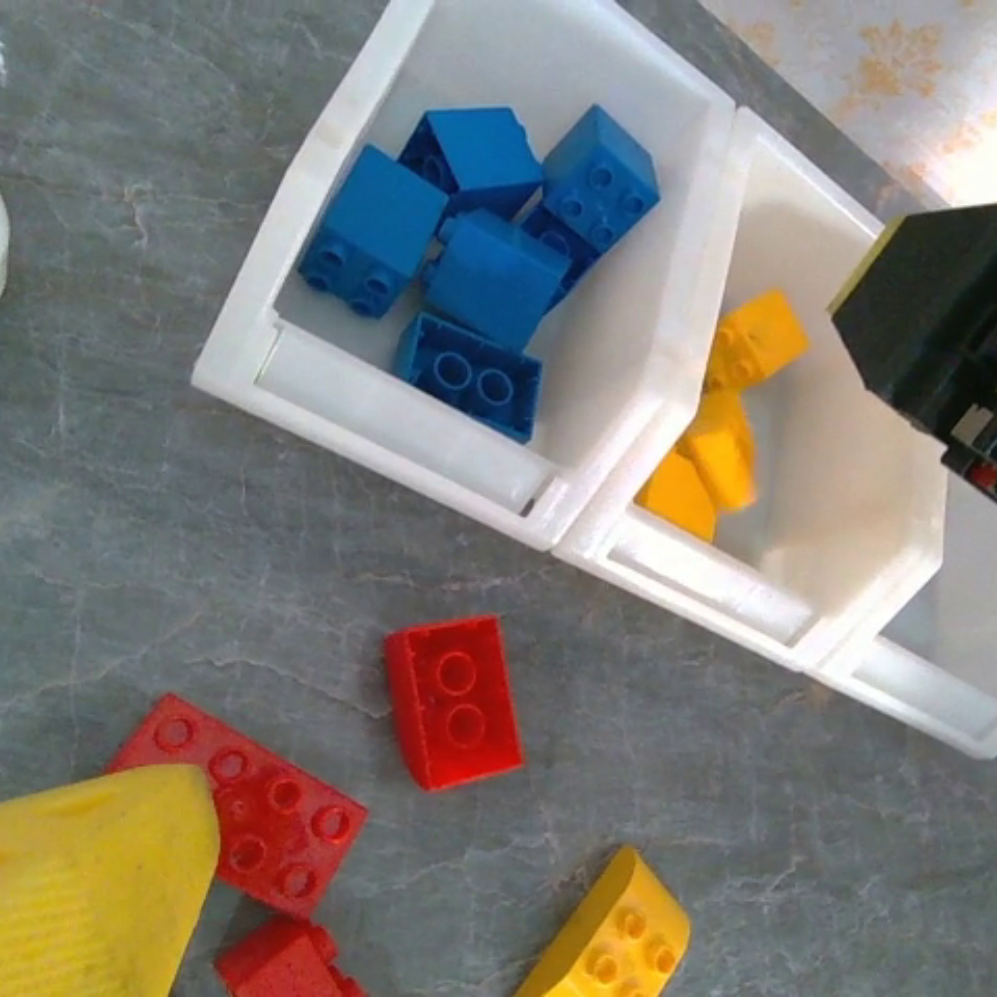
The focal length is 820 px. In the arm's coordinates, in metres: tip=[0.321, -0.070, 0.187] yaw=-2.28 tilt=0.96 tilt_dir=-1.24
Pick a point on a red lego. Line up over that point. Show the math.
Red lego: at (453, 711)
Spot straight below the gripper: (270, 793)
Gap right in the image ≈ 0.051 m
Gap up in the image ≈ 0.024 m
Image right, in the arm's axes = (cos(yaw), sin(yaw)) = (cos(-2.28), sin(-2.28)) = (-0.651, -0.759)
Image up, in the arm's axes = (-sin(yaw), cos(yaw)) = (0.759, -0.651)
Move = gap right × image right + gap up × image up = 0.051 × (-0.651, -0.759) + 0.024 × (0.759, -0.651) = (-0.015, -0.054) m
New position = tip + move = (0.321, -0.070) + (-0.015, -0.054) = (0.306, -0.124) m
Distance to move = √((-0.015)² + (-0.054)²) = 0.056 m
Lined up already (within 0.02 m)? 0.056 ≥ 0.02, so no
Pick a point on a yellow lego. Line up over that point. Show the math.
Yellow lego: at (620, 946)
Spot straight below the gripper: (270, 793)
Gap right in the image ≈ 0.113 m
Gap up in the image ≈ -0.047 m
Image right, in the arm's axes = (cos(yaw), sin(yaw)) = (cos(-2.28), sin(-2.28)) = (-0.651, -0.759)
Image up, in the arm's axes = (-sin(yaw), cos(yaw)) = (0.759, -0.651)
Move = gap right × image right + gap up × image up = 0.113 × (-0.651, -0.759) + (-0.047) × (0.759, -0.651) = (-0.109, -0.055) m
New position = tip + move = (0.321, -0.070) + (-0.109, -0.055) = (0.212, -0.125) m
Distance to move = √((-0.109)² + (-0.055)²) = 0.122 m
Lined up already (within 0.02 m)? 0.122 ≥ 0.02, so no
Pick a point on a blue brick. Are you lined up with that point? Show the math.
Blue brick: at (468, 372)
Spot straight below the gripper: (270, 793)
Gap right in the image ≈ 0.047 m
Gap up in the image ≈ 0.134 m
Image right, in the arm's axes = (cos(yaw), sin(yaw)) = (cos(-2.28), sin(-2.28)) = (-0.651, -0.759)
Image up, in the arm's axes = (-sin(yaw), cos(yaw)) = (0.759, -0.651)
Move = gap right × image right + gap up × image up = 0.047 × (-0.651, -0.759) + 0.134 × (0.759, -0.651) = (0.071, -0.123) m
New position = tip + move = (0.321, -0.070) + (0.071, -0.123) = (0.392, -0.193) m
Distance to move = √(0.071² + (-0.123)²) = 0.142 m
Lined up (within 0.02 m)? 0.142 ≥ 0.02, so no
